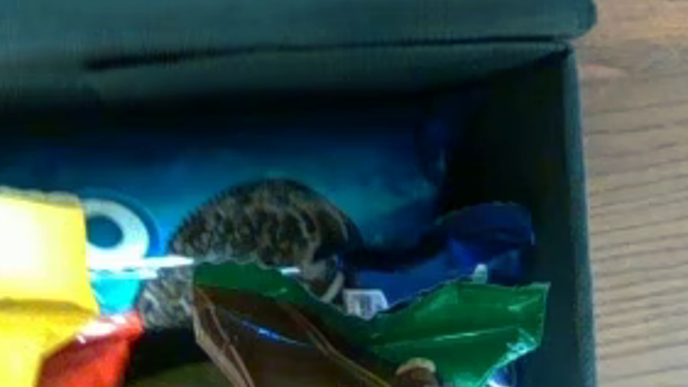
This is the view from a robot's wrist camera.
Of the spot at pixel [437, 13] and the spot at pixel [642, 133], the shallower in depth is the spot at pixel [437, 13].
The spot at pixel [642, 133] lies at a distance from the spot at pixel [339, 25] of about 0.132 m.
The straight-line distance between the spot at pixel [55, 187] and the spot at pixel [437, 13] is 0.076 m.
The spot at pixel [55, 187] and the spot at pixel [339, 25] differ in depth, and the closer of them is the spot at pixel [339, 25].
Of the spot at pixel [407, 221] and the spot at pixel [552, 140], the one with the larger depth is the spot at pixel [407, 221].
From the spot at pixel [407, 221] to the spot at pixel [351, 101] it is 0.026 m.
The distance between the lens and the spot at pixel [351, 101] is 0.152 m.
